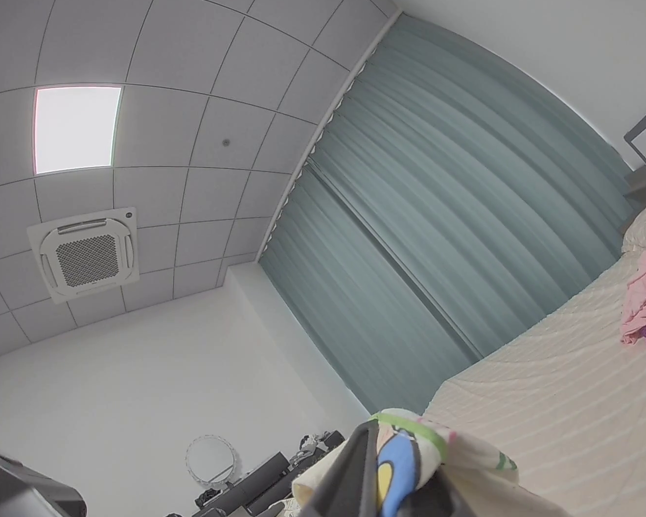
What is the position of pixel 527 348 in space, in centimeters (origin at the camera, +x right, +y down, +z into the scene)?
(102.6, 44.3, 96.0)

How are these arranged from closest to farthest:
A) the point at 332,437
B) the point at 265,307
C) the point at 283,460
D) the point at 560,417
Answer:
the point at 560,417 < the point at 283,460 < the point at 332,437 < the point at 265,307

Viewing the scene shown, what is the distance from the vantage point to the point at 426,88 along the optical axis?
1714mm

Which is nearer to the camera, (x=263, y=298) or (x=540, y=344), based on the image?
(x=540, y=344)

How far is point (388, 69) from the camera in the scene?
1924 mm

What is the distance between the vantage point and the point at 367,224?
88.63 inches

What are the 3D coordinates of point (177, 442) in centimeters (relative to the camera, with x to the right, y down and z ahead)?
(-150.6, 167.9, 195.4)

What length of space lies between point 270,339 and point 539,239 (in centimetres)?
279.6

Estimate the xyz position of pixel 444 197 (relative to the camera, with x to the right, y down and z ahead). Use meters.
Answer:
(0.880, -0.479, 1.732)

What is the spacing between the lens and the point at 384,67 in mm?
1945

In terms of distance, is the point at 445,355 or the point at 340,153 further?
the point at 340,153

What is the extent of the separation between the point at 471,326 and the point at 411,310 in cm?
52.7

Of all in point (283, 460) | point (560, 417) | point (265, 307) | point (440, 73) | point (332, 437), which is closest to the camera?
point (560, 417)

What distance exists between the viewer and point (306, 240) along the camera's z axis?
9.387ft

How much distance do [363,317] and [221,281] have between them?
2.137m

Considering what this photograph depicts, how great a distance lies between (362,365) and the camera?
98.31 inches

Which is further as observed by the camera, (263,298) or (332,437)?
(263,298)

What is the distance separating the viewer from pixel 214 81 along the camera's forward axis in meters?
1.624

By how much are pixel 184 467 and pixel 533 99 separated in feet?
13.457

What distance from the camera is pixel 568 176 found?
1.102m

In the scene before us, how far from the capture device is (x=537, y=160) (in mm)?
1237

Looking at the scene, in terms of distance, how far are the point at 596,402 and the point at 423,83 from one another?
226.4 cm

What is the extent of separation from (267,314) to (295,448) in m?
1.584
